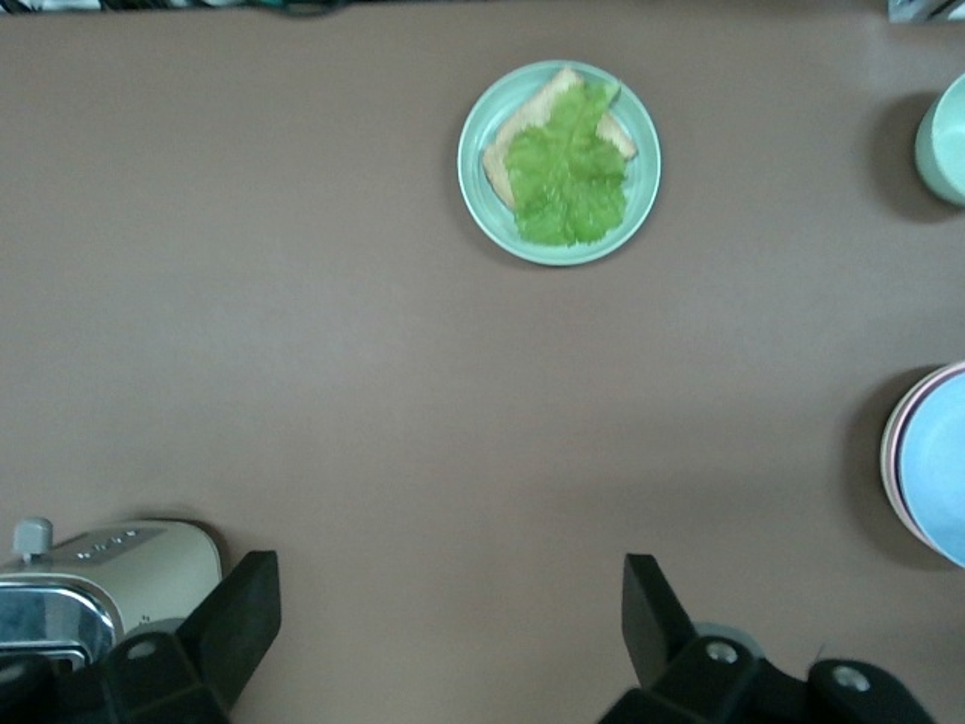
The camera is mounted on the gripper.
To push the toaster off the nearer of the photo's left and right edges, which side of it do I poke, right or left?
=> right
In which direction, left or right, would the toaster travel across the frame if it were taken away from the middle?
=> left
